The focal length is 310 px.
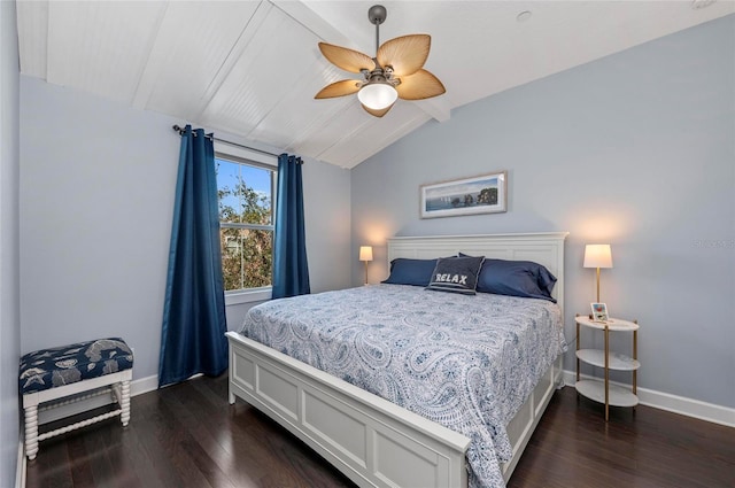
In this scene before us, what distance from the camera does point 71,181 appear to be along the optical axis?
2.33m

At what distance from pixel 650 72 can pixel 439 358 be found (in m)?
2.90

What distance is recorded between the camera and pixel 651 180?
7.95 feet

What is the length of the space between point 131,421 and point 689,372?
13.5 ft

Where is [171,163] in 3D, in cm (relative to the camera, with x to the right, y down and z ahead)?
(-182, -75, 285)

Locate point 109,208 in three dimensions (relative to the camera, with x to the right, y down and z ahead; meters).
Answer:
(-2.11, -0.29, 2.51)

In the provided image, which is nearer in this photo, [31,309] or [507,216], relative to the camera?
[31,309]

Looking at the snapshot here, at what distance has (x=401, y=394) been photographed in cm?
139

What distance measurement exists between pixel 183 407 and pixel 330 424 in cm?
147

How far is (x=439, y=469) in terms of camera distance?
4.01 ft

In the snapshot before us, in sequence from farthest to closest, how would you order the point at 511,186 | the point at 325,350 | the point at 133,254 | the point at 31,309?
the point at 511,186, the point at 133,254, the point at 31,309, the point at 325,350

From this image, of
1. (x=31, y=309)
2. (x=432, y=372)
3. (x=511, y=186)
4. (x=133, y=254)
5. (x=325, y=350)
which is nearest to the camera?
(x=432, y=372)

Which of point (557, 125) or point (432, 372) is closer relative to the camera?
point (432, 372)

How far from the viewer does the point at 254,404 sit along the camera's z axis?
2207 millimetres

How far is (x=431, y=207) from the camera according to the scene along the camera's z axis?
12.4ft

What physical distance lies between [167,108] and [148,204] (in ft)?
2.88

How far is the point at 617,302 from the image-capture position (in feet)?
8.46

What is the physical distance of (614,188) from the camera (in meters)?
2.58

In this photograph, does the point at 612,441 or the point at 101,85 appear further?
the point at 101,85

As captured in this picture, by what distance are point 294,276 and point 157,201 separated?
5.23ft

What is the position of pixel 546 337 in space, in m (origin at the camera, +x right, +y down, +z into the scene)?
(1.27, 0.66, 2.17)

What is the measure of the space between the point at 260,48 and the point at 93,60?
116cm

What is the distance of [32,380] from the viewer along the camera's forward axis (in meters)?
1.78
